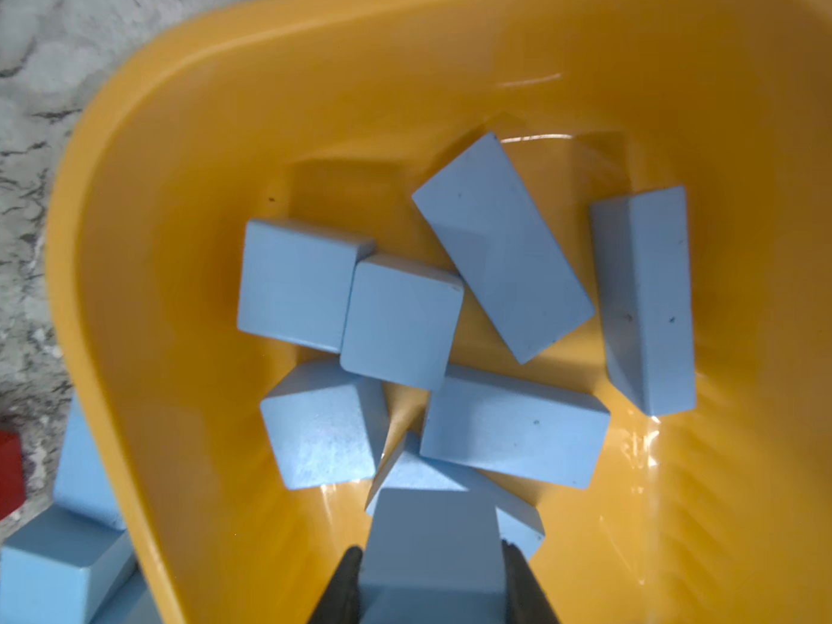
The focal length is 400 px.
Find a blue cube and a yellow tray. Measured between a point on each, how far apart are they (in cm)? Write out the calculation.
Blue cube: pixel (406, 303), depth ≈ 11.0 cm
Yellow tray: pixel (298, 105), depth ≈ 9.0 cm
Difference in the image plane ≈ 4.5 cm
Depth difference = 11.0 - 9.0 = 2.0 cm
Total distance = sqrt(difference in the image plane^2 + depth difference^2) = sqrt(4.5^2 + 2.0^2) = 4.9 cm
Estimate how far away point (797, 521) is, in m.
0.10
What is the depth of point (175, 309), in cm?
10.1
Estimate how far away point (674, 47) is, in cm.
8.3
